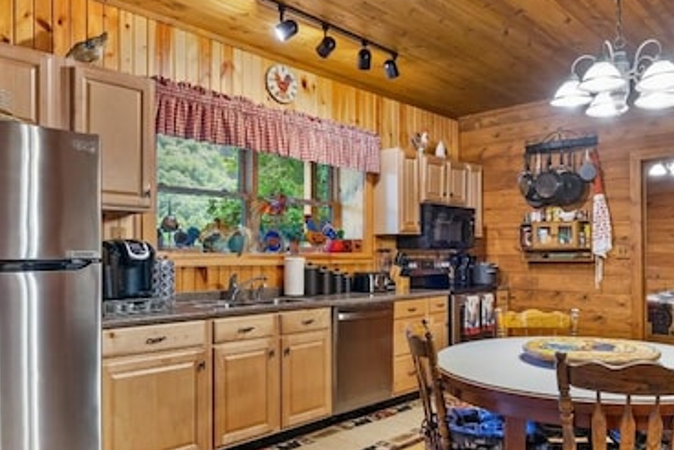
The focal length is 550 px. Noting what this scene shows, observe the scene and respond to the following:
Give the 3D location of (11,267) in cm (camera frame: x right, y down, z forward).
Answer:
(-124, 17, 233)

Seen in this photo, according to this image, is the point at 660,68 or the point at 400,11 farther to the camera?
the point at 400,11

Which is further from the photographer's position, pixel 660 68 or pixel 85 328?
pixel 85 328

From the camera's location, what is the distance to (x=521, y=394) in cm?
176

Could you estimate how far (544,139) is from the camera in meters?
5.01

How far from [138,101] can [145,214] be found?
696 millimetres

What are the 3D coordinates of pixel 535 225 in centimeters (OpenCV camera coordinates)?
(188, 1, 496)

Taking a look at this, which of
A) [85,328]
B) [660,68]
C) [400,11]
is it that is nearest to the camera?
[660,68]

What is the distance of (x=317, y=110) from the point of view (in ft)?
14.9

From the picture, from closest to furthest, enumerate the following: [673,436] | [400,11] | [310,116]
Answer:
[673,436], [400,11], [310,116]

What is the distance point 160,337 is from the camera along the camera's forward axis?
2.91 meters

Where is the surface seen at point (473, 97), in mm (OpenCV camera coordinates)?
(1288, -1181, 5034)

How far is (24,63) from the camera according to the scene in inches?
112

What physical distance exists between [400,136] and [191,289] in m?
2.49

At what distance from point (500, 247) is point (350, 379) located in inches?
91.4

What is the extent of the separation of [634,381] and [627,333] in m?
3.35

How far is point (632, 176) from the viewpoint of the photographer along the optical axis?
4.39 m

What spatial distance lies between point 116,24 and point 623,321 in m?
4.34

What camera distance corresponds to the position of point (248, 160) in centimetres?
418

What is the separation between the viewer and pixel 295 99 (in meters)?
4.40

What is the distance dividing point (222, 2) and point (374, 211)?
213 centimetres

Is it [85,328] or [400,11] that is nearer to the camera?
[85,328]

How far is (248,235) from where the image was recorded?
4044mm
